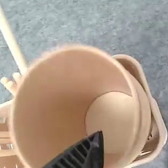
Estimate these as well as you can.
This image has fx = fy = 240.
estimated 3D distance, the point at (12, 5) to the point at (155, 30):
25.2 cm
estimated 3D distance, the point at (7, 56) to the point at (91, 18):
16.1 cm
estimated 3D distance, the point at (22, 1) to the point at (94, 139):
37.4 cm
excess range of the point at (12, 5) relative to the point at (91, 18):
6.7 cm
